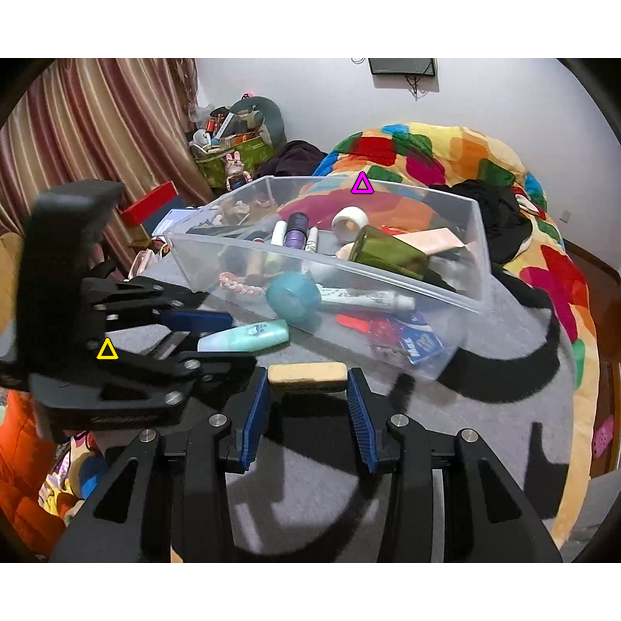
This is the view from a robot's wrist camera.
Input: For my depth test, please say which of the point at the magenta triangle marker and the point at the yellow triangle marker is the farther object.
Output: point at the magenta triangle marker
